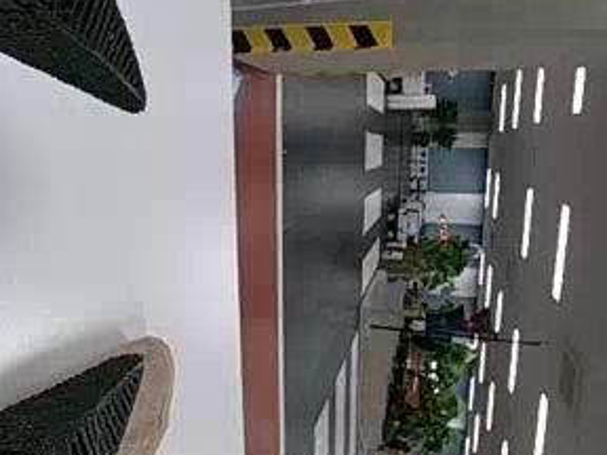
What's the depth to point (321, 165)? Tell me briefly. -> Close to 4.24 m.
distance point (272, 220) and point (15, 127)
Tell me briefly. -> Somewhere around 2.87 m.
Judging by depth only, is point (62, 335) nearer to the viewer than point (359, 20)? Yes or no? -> yes
